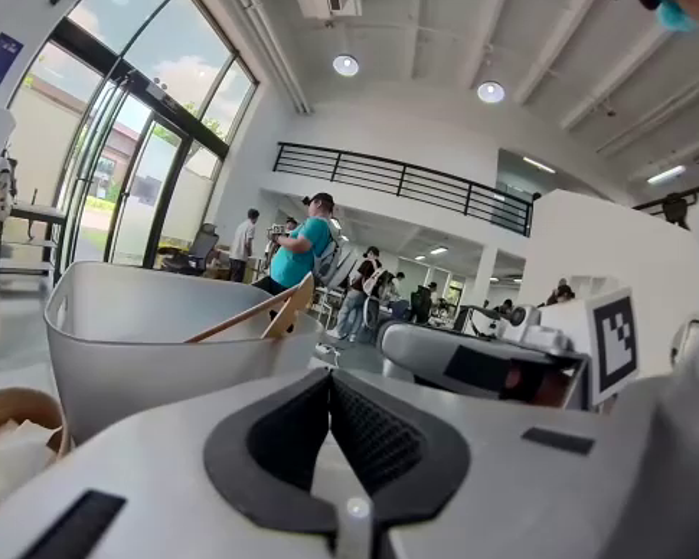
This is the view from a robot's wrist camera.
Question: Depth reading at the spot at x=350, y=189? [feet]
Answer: 14.3 feet from the camera.

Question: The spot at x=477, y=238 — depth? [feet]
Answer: I'd estimate 13.7 feet.

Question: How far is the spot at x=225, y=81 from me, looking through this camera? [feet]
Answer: Around 9.0 feet.

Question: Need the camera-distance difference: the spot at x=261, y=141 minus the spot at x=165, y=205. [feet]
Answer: The gap is 4.6 feet.

